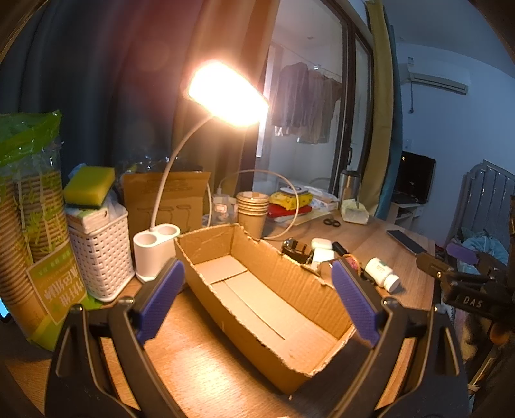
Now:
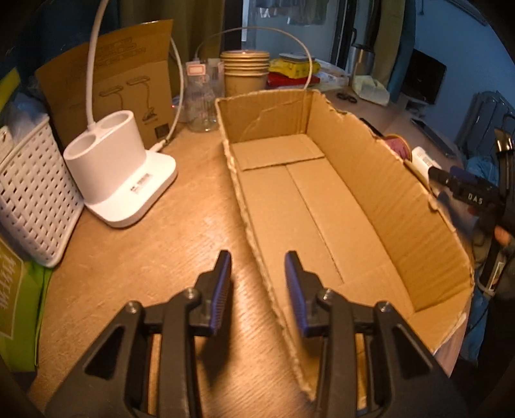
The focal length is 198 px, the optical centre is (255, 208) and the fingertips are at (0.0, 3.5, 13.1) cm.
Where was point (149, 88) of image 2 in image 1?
[190, 213]
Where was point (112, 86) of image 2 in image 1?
[167, 206]
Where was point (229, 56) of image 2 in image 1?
[242, 199]
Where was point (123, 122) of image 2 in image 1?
[173, 234]
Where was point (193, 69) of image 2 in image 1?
[218, 207]
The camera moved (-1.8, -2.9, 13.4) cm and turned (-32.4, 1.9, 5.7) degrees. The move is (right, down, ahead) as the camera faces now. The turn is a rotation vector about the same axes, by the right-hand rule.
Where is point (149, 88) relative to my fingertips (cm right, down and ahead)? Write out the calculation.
Same point in image 1: (190, 213)
Lens distortion: too large to triangulate
Estimated depth ≈ 18.3 cm
Right of the camera ≈ -12.9 cm
Down from the camera ≈ -14.6 cm
From the fingertips = (right, down, depth) − fingertips = (-12.9, -14.6, 18.3) − (0.0, 3.5, 13.1) = (-12.9, -18.1, 5.2) cm
Would closing now pinch that exact spot? no
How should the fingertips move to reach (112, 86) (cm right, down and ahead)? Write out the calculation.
Same point in image 1: (167, 206)
Lens distortion: too large to triangulate
Estimated depth ≈ 14.6 cm
Right of the camera ≈ -16.1 cm
Down from the camera ≈ -13.7 cm
From the fingertips = (right, down, depth) − fingertips = (-16.1, -13.7, 14.6) − (0.0, 3.5, 13.1) = (-16.1, -17.2, 1.5) cm
Would closing now pinch that exact spot? no
